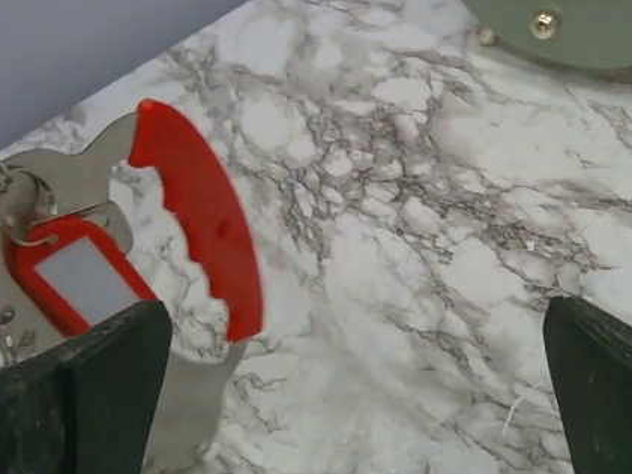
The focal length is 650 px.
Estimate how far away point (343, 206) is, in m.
0.500
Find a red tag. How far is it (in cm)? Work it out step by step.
Position in the image: (75, 275)
Edge pixels: (36, 304), (115, 245)
Size in pixels = sqrt((115 - 36)^2 + (304 - 245)^2) = 99 px
Real size ≈ 2.2 cm
Distance from the camera = focal length * real size / size in pixels = 650 * 2.2 / 99 = 14.4 cm
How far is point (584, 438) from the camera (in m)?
0.127
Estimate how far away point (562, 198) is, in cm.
46.4
